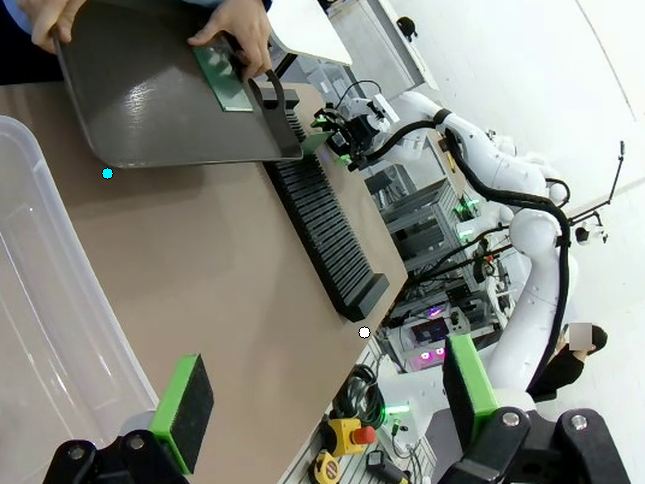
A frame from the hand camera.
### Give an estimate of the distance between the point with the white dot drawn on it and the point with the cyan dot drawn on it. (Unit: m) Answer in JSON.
{"result_m": 0.589}

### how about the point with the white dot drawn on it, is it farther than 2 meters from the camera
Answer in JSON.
{"result": false}

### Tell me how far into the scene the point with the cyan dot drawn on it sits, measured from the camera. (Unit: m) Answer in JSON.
{"result_m": 0.485}

